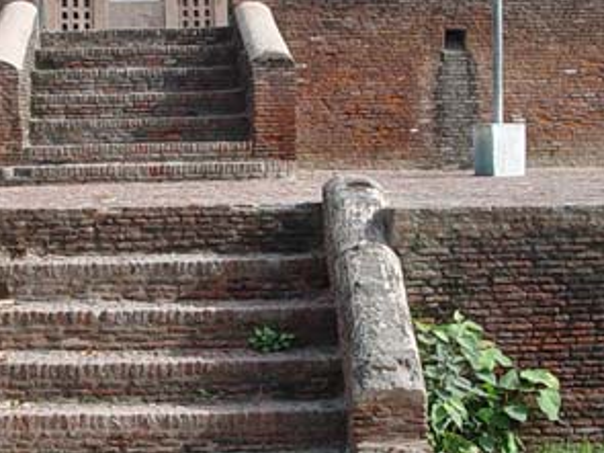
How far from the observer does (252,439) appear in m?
6.92

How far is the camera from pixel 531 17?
1525cm

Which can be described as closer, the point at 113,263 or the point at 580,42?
the point at 113,263

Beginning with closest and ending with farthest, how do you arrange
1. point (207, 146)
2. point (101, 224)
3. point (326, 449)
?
point (326, 449), point (101, 224), point (207, 146)

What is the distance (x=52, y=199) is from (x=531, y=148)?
7.04 metres

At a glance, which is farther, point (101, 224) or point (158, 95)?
point (158, 95)

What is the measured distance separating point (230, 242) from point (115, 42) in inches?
264

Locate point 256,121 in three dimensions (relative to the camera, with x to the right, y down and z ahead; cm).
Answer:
(-30, -70, 1254)

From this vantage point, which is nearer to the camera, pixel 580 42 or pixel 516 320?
pixel 516 320

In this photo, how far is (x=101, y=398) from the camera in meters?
7.12

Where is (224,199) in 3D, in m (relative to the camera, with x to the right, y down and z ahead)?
(-0.36, -0.12, 8.68)

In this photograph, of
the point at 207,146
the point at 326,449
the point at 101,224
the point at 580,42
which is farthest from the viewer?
the point at 580,42

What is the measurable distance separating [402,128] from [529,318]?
7.47 m

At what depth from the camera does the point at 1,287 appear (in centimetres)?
779

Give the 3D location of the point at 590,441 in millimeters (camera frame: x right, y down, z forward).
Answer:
(1168, 872, 7698)

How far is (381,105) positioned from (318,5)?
3.12ft

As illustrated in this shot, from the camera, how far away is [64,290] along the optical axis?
7.79 m

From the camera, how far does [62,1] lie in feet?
53.6

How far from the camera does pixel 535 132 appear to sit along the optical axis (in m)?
15.4

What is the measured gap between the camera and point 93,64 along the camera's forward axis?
1412cm

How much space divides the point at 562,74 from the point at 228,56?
285 centimetres

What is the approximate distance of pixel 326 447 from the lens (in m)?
6.90

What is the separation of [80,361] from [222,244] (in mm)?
1155
